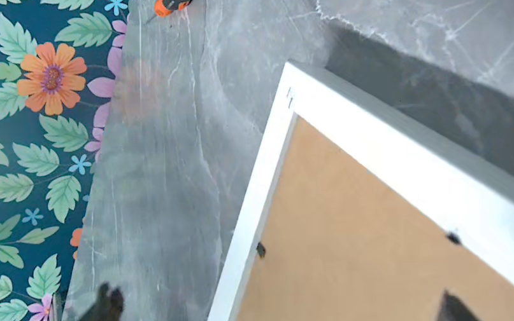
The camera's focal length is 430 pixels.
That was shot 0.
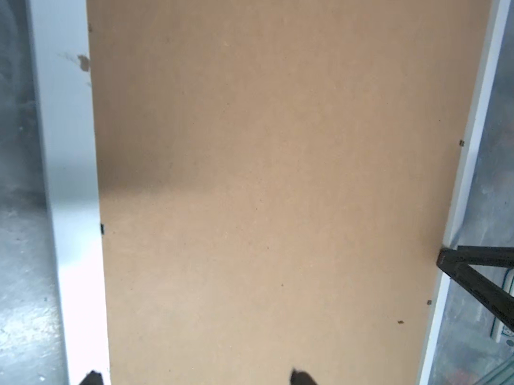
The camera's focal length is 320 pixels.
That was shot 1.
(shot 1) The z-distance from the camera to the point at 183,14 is 14 centimetres.
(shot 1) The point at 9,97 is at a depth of 11 centimetres.
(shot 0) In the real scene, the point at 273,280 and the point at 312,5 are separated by 14 centimetres, point to point.
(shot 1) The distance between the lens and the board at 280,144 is 18 centimetres.
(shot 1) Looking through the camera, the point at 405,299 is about 31 centimetres away.
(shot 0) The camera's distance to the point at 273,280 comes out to 23 centimetres.
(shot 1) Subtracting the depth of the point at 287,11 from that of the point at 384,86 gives 6 centimetres.
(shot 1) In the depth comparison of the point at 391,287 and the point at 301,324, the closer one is the point at 301,324.
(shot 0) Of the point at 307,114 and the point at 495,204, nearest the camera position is the point at 495,204.
